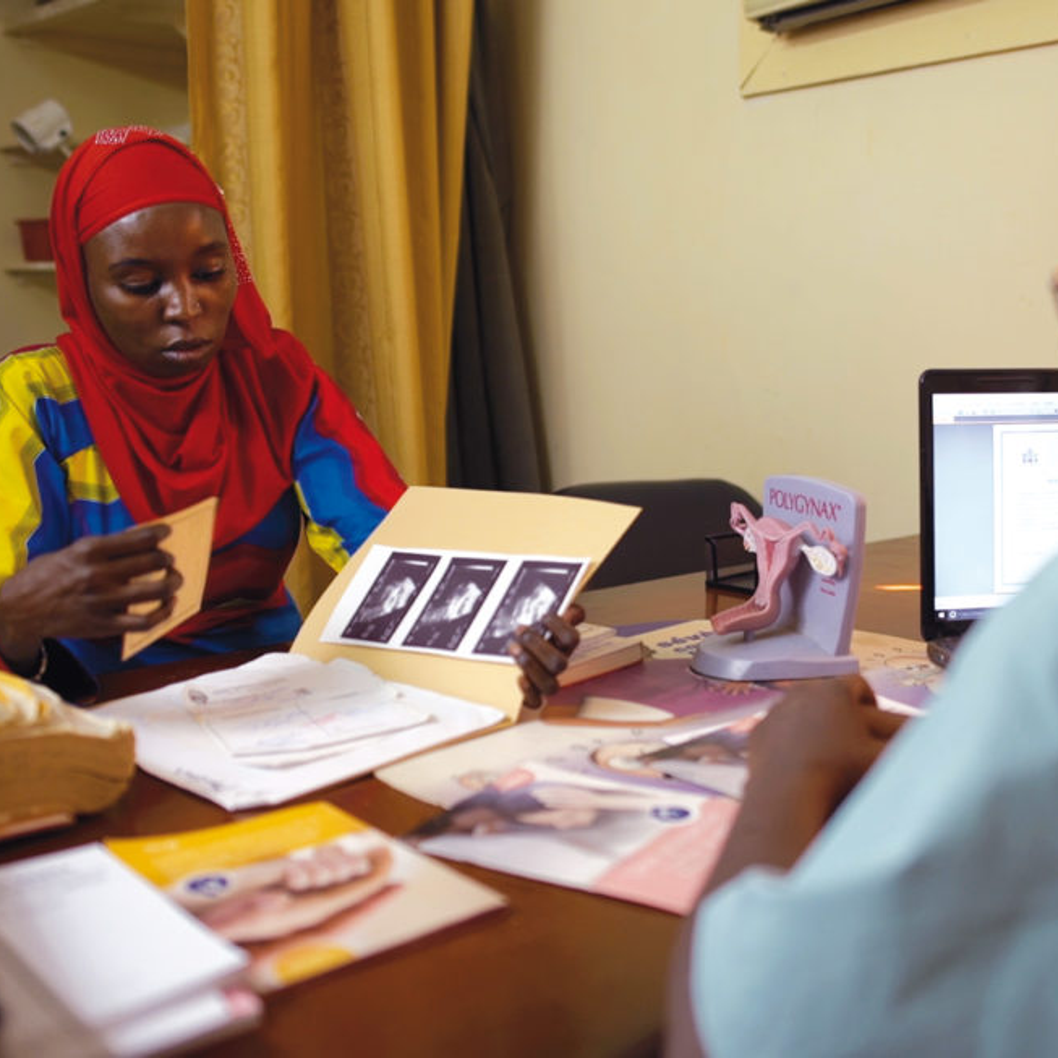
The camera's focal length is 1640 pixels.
Operator: Is the model stand at (794,587) less than 10 ft from the camera?
Robot: Yes.
Operator: Under 10 ft from the camera, the spot at (226,605)?
Robot: Yes.
Operator: The cream colored card at (473,537) is how far from the camera? (Unit: feet)
Robot: 4
Operator: Which is the far one, the laptop at (998,490) or the brochure with photo of feet at (305,888)?
Robot: laptop
Operator: I'd like the distance from the camera to the spot at (29,768). (Unit: feet)
Robot: 3
Operator: How far into the scene is the spot at (177,582), counting from the camera? (Unit: feet)
Robot: 4
